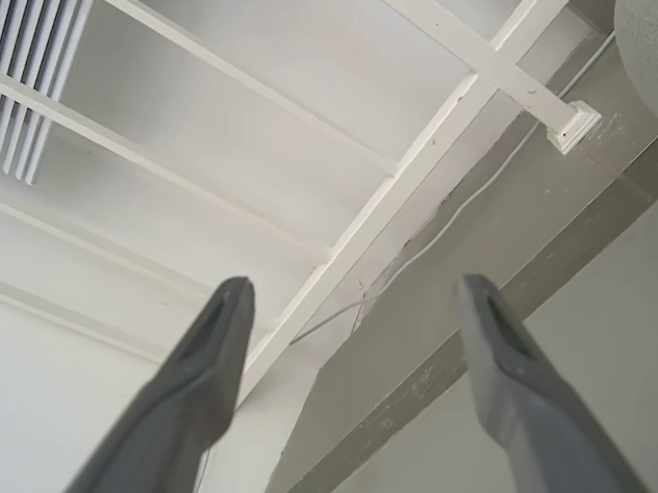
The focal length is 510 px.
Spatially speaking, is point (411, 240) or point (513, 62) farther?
point (411, 240)

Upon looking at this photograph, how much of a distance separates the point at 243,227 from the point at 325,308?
25.4 centimetres

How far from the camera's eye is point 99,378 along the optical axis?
100.0 cm

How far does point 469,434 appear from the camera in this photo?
75.4 cm

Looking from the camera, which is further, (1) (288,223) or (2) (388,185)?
(1) (288,223)

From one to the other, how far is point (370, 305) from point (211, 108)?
0.514 m

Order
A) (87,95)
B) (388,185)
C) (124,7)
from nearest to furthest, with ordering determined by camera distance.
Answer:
(124,7)
(388,185)
(87,95)

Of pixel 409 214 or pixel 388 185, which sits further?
pixel 409 214

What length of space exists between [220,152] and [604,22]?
0.712 metres

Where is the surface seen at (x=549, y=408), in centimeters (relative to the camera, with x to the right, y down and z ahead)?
(3.2, 2.4, 7.4)

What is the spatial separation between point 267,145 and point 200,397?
959 millimetres

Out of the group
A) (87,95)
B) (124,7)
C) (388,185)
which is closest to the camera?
(124,7)

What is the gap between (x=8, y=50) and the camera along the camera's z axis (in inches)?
28.26

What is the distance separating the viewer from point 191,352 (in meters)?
0.088

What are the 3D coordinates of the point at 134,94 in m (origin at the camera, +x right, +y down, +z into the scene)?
(-0.361, -0.283, 0.953)

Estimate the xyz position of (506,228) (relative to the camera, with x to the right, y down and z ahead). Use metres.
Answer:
(0.276, -0.028, 0.792)

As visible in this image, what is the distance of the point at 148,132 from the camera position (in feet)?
3.263

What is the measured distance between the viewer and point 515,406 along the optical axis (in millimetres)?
78

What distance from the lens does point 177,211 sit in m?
1.069

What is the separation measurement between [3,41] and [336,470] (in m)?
0.904

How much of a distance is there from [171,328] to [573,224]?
30.73 inches

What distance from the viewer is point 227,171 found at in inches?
40.93

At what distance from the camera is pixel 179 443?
0.242 ft
